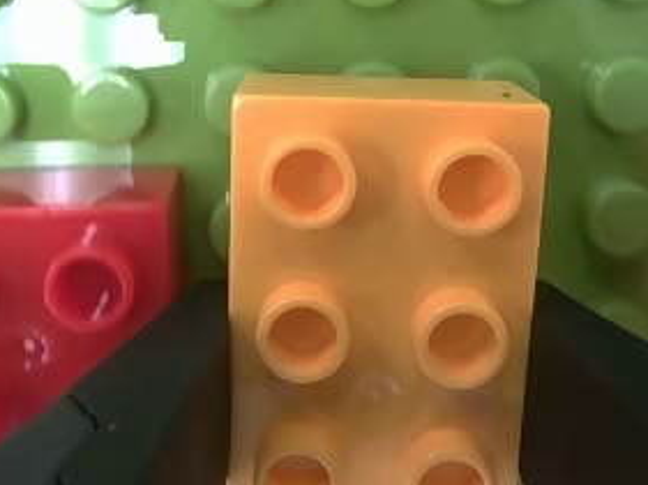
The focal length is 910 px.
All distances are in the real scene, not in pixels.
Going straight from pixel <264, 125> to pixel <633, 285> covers 2 inches.
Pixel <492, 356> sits 4 inches from the camera.
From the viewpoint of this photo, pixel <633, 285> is 5 inches away.
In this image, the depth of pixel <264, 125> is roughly 4 inches.
